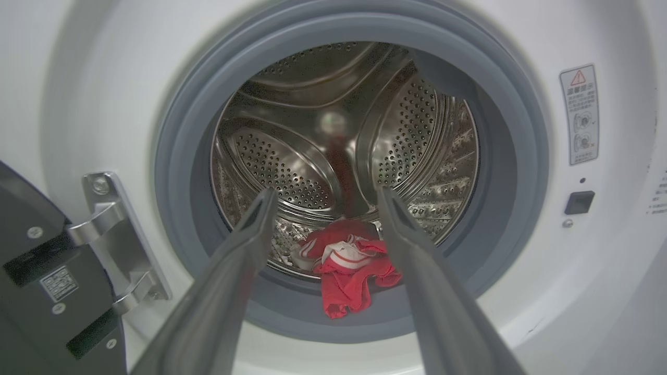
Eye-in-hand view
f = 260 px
Depth reading at the point at [74, 50] (centimeters)?
=> 15.8 centimetres
I'd like the distance from the camera to the point at [593, 152]. Use centimeters.
=> 20.6 centimetres
Depth reading at the point at [257, 109] (centimeters)?
=> 56.4 centimetres
